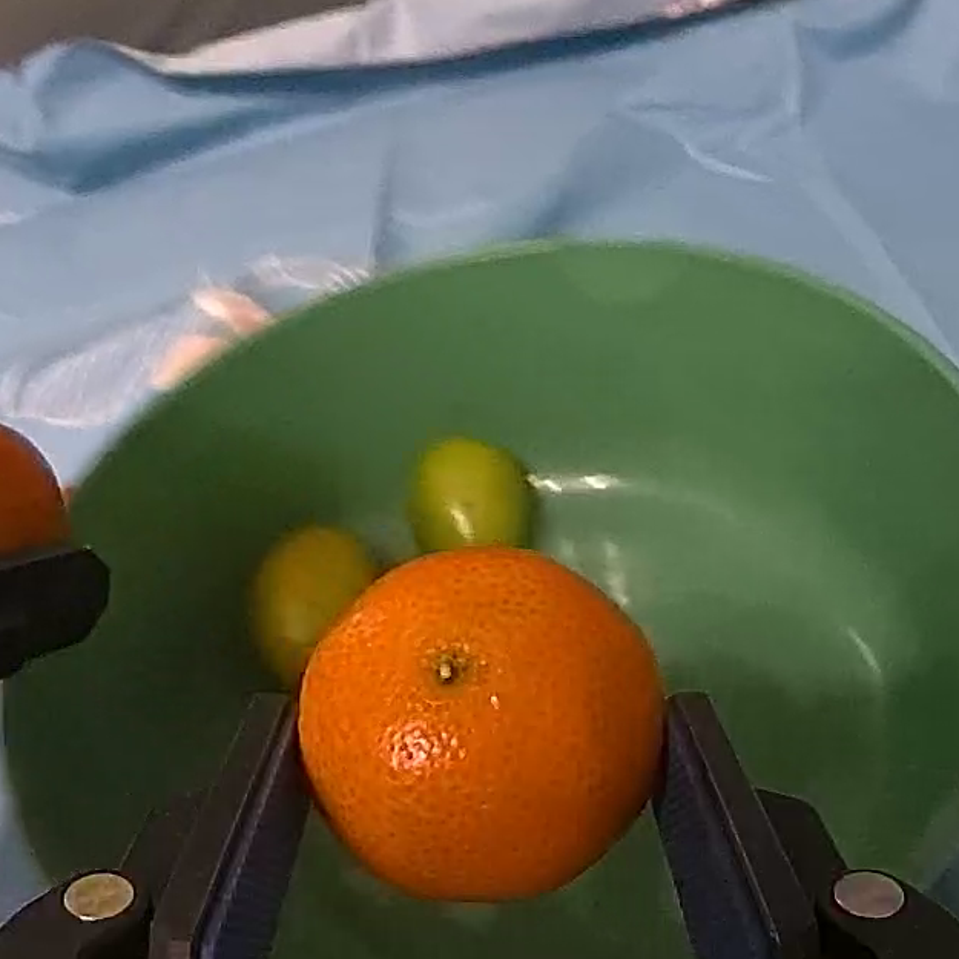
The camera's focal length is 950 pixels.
Operator: Quick check: width of the brighter orange round mandarin at (484, 697)? No need to be exact.
Robot: Roughly 41 mm.
Operator: what depth is the yellow-green fruit at (313, 573) at
No need to be exact.
Robot: Roughly 238 mm.
Operator: Compute the depth of the green bowl in camera coordinates. No need to be exact.
Robot: Roughly 241 mm.
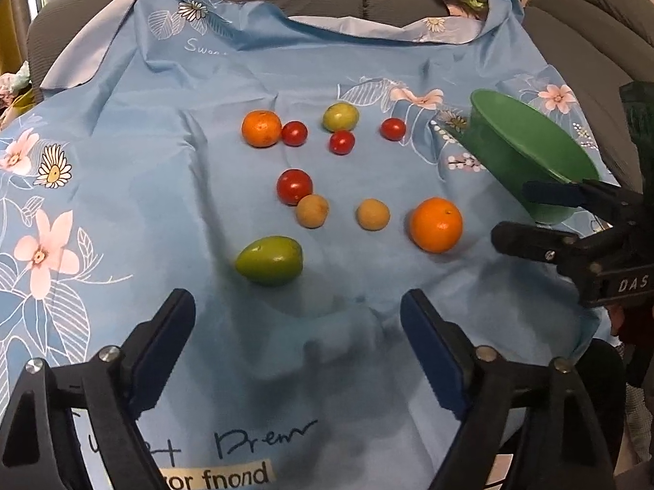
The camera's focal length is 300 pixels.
Operator: Quick check: width of the green fruit at (272, 260)? No need to be exact.
Robot: Roughly 44 mm.
Operator: what depth is the green fruit at (272, 260) at
No need to be exact.
Robot: Roughly 185 mm.
Operator: Compute the depth of the blue flowered cloth in camera coordinates. No need to be exact.
Robot: Roughly 125 mm.
